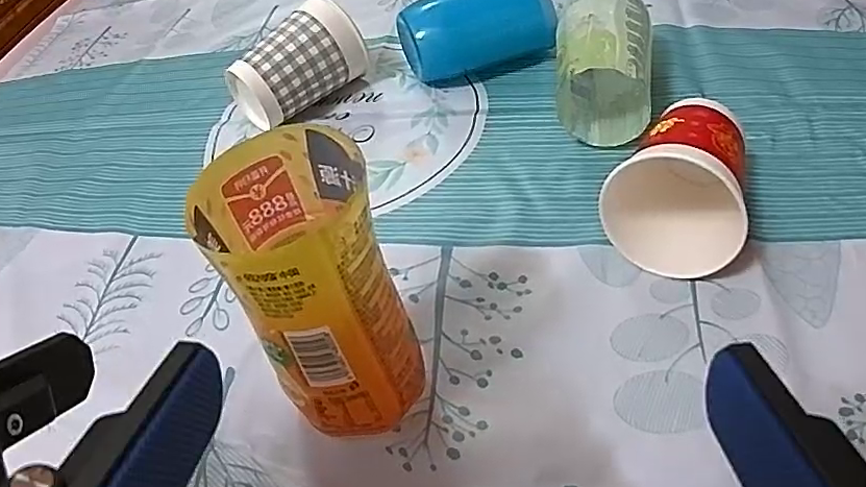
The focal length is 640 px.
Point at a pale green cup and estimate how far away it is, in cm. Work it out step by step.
Pixel: (603, 74)
Endpoints: (554, 63), (652, 62)
Span in pixels = √((652 - 554)² + (63 - 62)²) = 98 px
Actual span ≈ 5.9 cm
Depth = focal length · actual span / span in pixels = 640 · 5.9 / 98 = 38.5 cm
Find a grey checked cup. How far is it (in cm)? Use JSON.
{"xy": [298, 74], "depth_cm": 42.1}
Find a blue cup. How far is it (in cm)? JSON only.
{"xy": [478, 24], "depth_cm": 43.2}
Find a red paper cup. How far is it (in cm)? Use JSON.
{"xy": [682, 186], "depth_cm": 29.0}
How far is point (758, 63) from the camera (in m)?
0.437
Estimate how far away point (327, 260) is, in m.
0.194
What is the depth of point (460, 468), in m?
0.246
